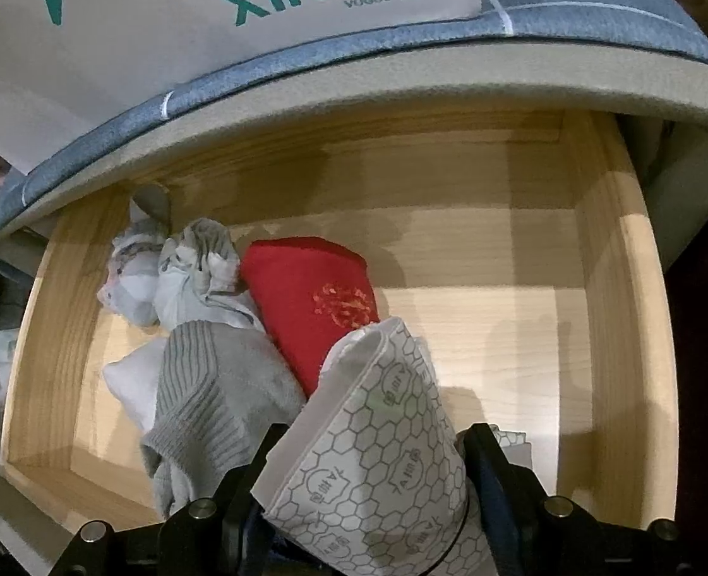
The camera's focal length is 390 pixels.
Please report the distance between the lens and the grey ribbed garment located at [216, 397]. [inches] 5.9
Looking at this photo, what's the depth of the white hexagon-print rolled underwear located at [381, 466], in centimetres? 7.9
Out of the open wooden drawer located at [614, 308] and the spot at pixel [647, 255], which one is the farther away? open wooden drawer located at [614, 308]
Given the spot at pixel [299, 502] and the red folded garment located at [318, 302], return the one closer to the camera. spot at pixel [299, 502]
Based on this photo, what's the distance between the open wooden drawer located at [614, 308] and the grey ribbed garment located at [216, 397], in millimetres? 175
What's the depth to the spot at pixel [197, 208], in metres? 0.316
